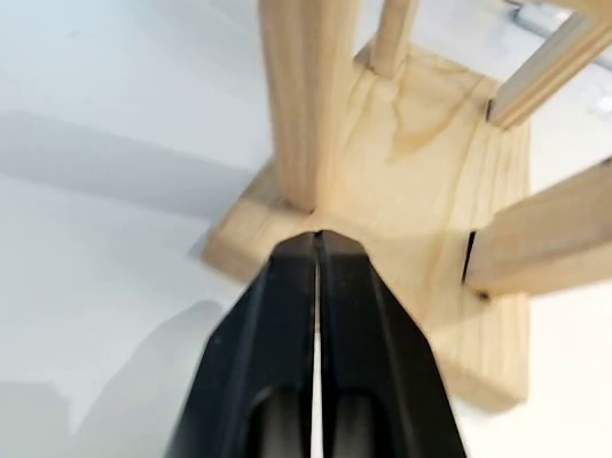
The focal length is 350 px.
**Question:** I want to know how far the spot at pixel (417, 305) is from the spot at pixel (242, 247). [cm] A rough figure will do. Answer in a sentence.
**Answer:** Measured in 3D, the distance from the spot at pixel (417, 305) to the spot at pixel (242, 247) is 7cm.

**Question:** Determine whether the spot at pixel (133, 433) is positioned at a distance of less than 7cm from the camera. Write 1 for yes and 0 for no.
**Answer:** 0

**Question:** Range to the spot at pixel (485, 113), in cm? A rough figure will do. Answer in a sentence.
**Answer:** The distance from the camera to the spot at pixel (485, 113) is 24cm.

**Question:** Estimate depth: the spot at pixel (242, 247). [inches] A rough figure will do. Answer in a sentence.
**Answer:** In this image, the depth of the spot at pixel (242, 247) is roughly 5in.

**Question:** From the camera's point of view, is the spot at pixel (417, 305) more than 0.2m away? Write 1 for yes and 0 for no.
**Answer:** 0

